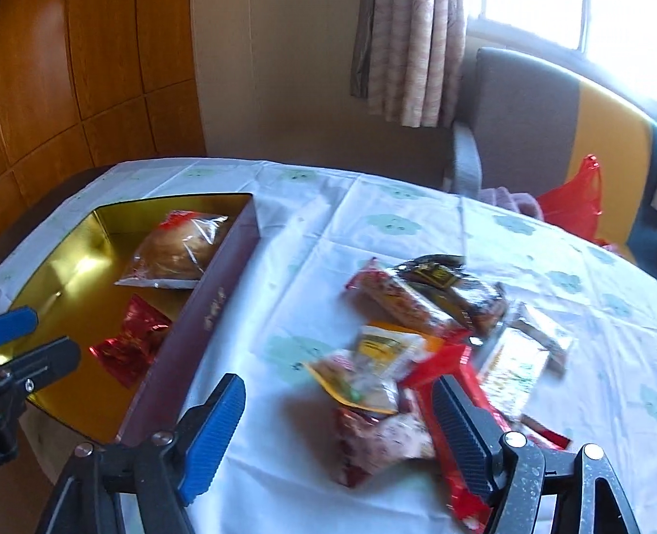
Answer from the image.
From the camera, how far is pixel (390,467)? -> Around 15.6 cm.
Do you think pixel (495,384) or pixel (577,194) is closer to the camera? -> Pixel (495,384).
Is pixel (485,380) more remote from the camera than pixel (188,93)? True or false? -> False.
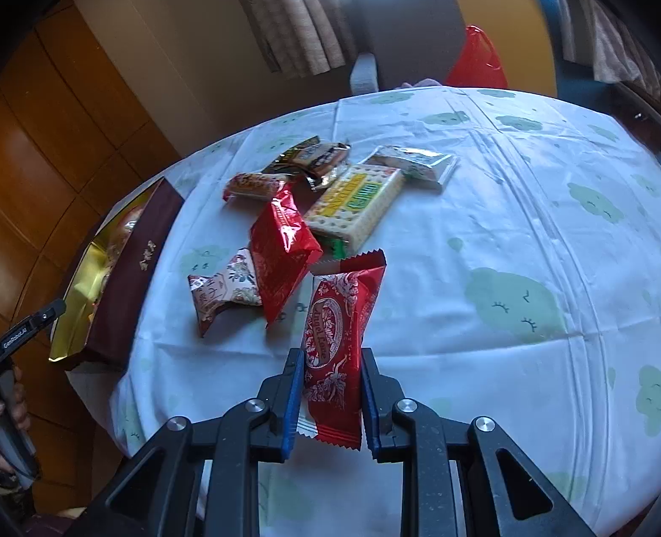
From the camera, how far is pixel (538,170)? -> Around 17.8 cm.
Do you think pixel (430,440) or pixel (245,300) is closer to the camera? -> Pixel (430,440).
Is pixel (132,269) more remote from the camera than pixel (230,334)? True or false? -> True.
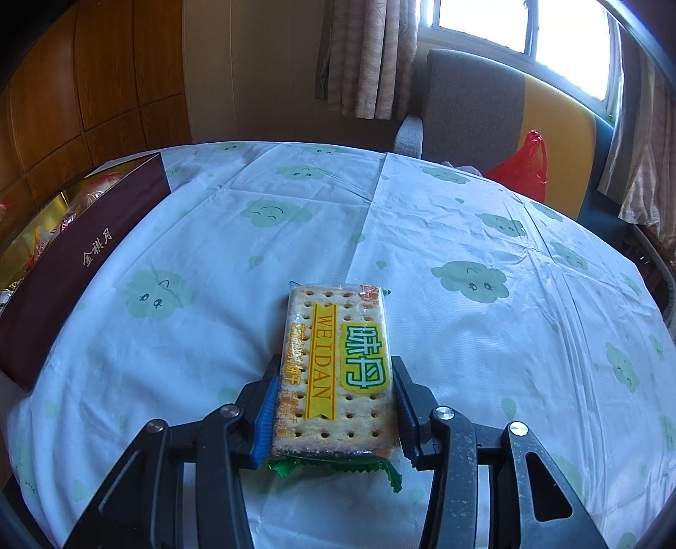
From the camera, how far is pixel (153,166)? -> Around 20.2 cm.
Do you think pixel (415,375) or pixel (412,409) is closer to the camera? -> Pixel (412,409).
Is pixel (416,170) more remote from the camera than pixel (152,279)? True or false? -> True.
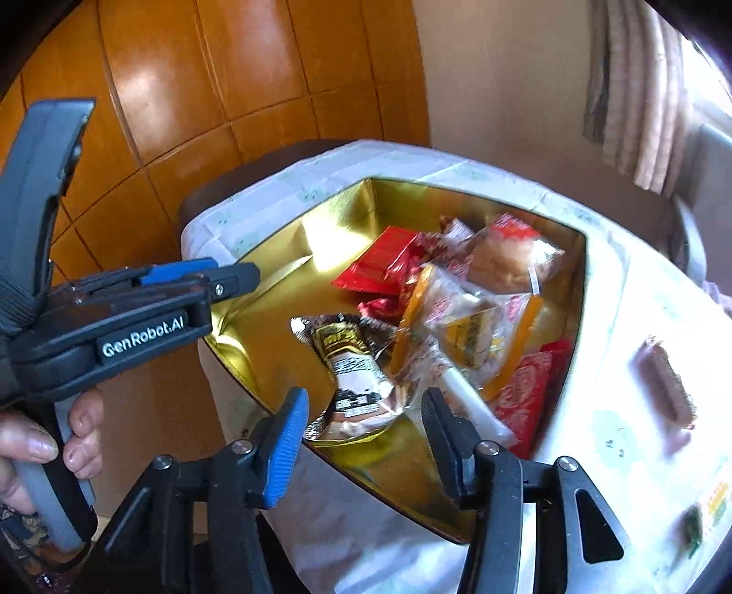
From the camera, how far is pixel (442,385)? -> Around 15.7 cm.
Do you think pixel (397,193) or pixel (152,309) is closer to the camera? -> Pixel (152,309).
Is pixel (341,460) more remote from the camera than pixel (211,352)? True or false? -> False.
